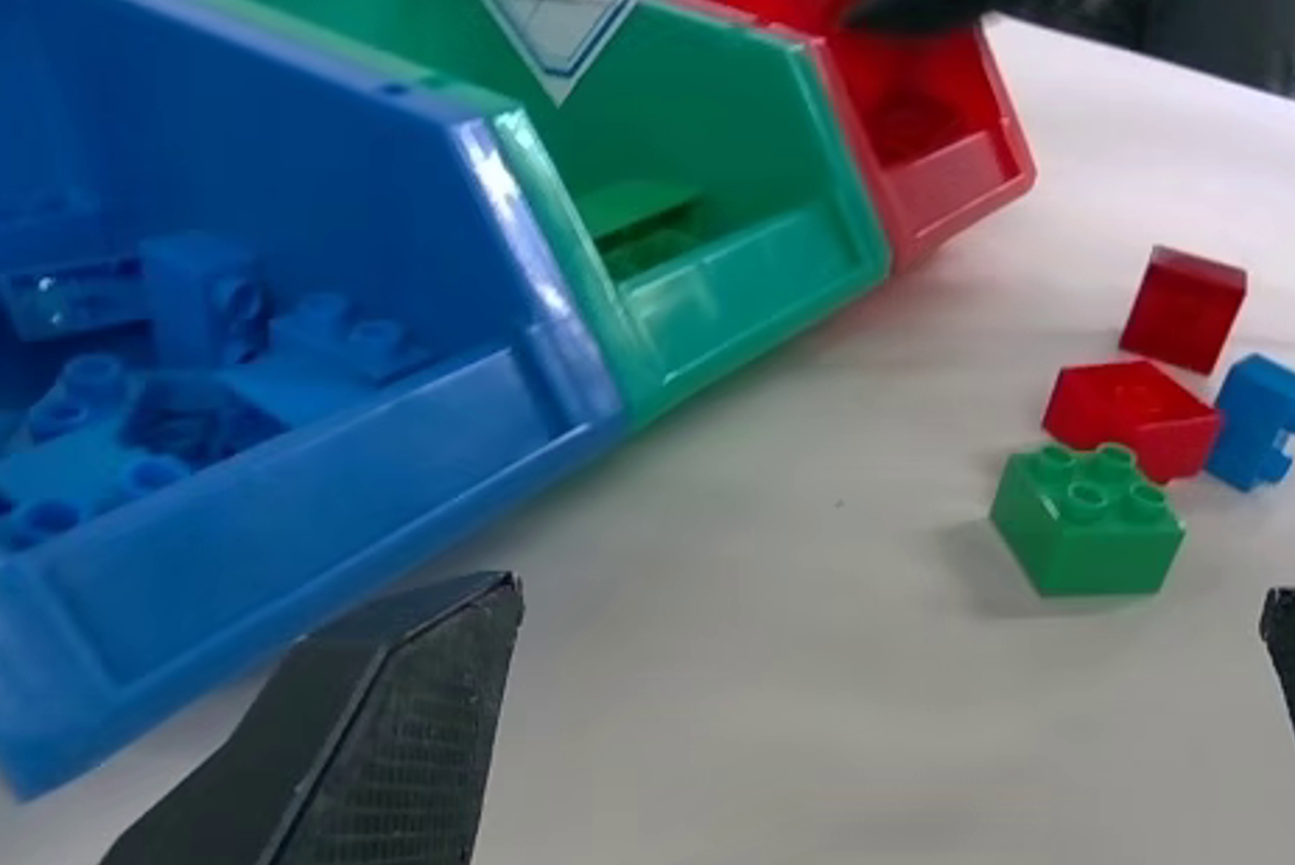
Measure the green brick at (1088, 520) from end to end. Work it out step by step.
Real size ≈ 4.3 cm
Opposite edges: (994, 520), (1178, 520)
Apparent size = 1178 - 994 = 184 px
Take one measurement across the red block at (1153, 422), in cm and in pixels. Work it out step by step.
Real size ≈ 4.5 cm
Opposite edges: (1056, 383), (1212, 446)
Apparent size = √((1212 - 1056)² + (446 - 383)²) = 168 px
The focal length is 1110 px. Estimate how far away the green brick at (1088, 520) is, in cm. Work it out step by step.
Distance from the camera = focal length · real size / apparent size = 1110 · 4.3 / 184 = 25.9 cm
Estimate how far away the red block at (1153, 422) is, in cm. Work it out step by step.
Distance from the camera = focal length · real size / apparent size = 1110 · 4.5 / 168 = 29.7 cm
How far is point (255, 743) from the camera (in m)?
0.07
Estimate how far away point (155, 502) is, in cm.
15.1
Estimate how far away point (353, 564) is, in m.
0.17
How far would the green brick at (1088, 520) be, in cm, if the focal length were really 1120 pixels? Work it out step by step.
Distance from the camera = focal length · real size / apparent size = 1120 · 4.3 / 184 = 26.2 cm
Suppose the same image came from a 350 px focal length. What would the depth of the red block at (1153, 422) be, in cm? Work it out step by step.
Distance from the camera = focal length · real size / apparent size = 350 · 4.5 / 168 = 9.4 cm
